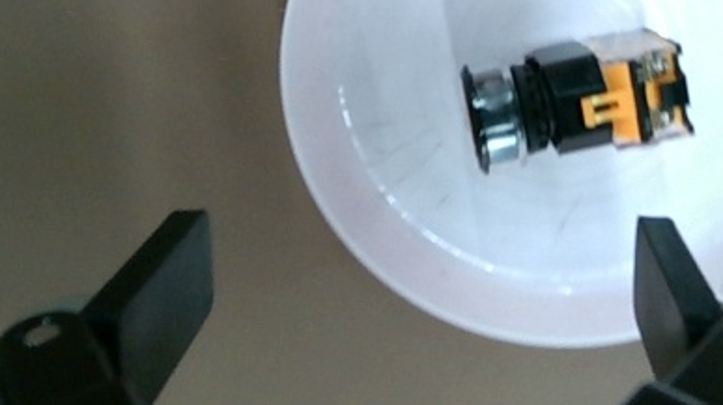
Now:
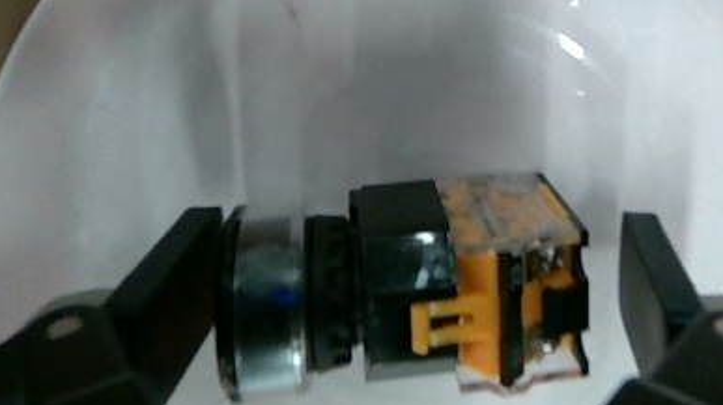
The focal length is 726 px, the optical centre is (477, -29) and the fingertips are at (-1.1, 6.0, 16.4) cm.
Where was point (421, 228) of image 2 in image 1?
[579, 60]
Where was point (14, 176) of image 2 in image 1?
[300, 67]
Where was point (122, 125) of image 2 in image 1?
[354, 31]
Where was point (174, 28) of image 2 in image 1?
out of view
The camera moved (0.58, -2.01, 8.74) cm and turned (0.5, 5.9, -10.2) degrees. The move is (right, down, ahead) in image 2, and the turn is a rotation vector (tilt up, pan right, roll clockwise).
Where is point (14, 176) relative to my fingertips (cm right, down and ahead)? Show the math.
Same point in image 1: (300, 67)
Lens distortion: small
With the camera's turn undone = (300, 67) rotated by (-0.5, -5.9, 10.2) degrees = (203, 36)
Disparity in x = 203 - 14 = 189 px
Pixels from centre = 203 - 477 = -274 px
Depth = (focal length * move right - pixels from centre * move ahead) / disparity = (726 * 0.58 - (-274) * 8.74) / 189 = (421.08 - (-2394.76)) / 189 = 2815.84 / 189 = 14.9 cm
Right of the camera = (x - centre x) * depth / focal length = (14 - 477) * 14.9 / 726 = -9.5 cm
Down from the camera = (y - centre y) * depth / focal length = (176 - (-29)) * 14.9 / 726 = 4.2 cm
Offset = (right, down, depth) - fingertips = (-9.5, 4.2, 14.9) - (-1.1, 6.0, 16.4) = (-8.4, -1.8, -1.5) cm
Between the fingers? no
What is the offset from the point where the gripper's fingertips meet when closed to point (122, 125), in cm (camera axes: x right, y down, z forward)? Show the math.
Same point in image 1: (354, 31)
Lens distortion: small
With the camera's turn undone = (354, 31) rotated by (-0.5, -5.9, 10.2) degrees = (266, 9)
Disparity in x = 266 - 122 = 144 px
Pixels from centre = 266 - 477 = -211 px
Depth = (focal length * move right - pixels from centre * move ahead) / disparity = (726 * 0.58 - (-211) * 8.74) / 144 = (421.08 - (-1844.14)) / 144 = 2265.22 / 144 = 15.7 cm
Right of the camera = (x - centre x) * depth / focal length = (122 - 477) * 15.7 / 726 = -7.7 cm
Down from the camera = (y - centre y) * depth / focal length = (125 - (-29)) * 15.7 / 726 = 3.3 cm
Offset = (right, down, depth) - fingertips = (-7.7, 3.3, 15.7) - (-1.1, 6.0, 16.4) = (-6.6, -2.7, -0.7) cm
Between the fingers? no
